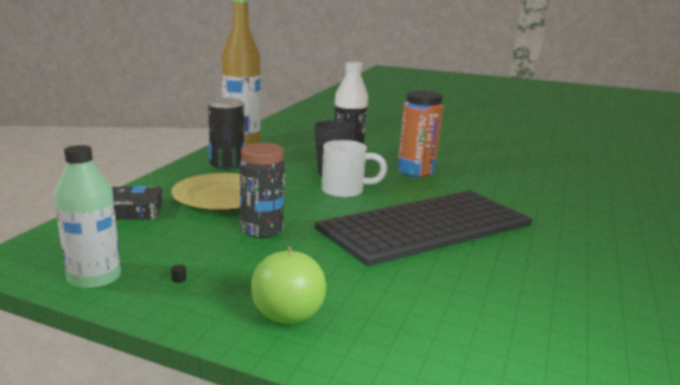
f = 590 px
[request] Measure the straight-line distance from the mug located at 348,168 to the box located at 137,202. Report lengths in cm.
[reply] 34.0 cm.
[request] Estimate the distance from the camera to the mug located at 348,168. Report lengths in cm.
[reply] 97.1 cm.
[request] Report the depth value at the spot at pixel 249,43. Report lengths in cm.
[reply] 112.2 cm.
[request] Please tell me the depth of the keyboard located at 419,226 as seen from the camera. Report lengths in cm.
[reply] 85.4 cm.
[request] Give me the range from the camera to the spot at pixel 245,69. Report lengths in cm.
[reply] 112.2 cm.
[request] depth of the can located at 226,132
Report lengths in cm.
[reply] 104.9 cm.
